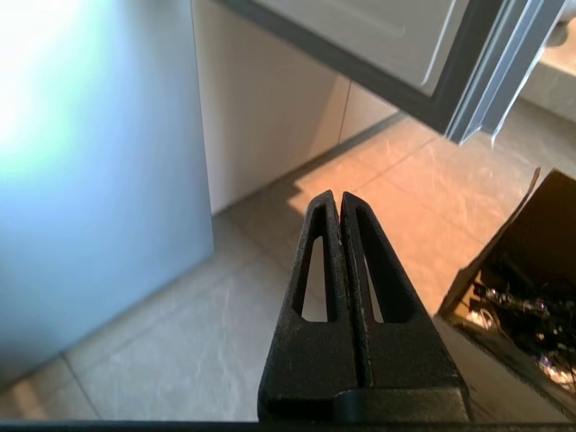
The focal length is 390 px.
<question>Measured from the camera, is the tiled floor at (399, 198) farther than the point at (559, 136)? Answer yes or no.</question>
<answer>No.</answer>
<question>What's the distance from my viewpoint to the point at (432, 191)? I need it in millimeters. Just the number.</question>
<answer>1501</answer>
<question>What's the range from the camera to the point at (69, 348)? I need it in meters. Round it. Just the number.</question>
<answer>1.00</answer>
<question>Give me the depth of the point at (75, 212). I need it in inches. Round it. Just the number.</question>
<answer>30</answer>
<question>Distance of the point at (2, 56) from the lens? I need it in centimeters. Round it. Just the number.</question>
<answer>54</answer>
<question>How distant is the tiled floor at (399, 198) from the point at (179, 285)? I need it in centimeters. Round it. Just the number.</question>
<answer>86</answer>
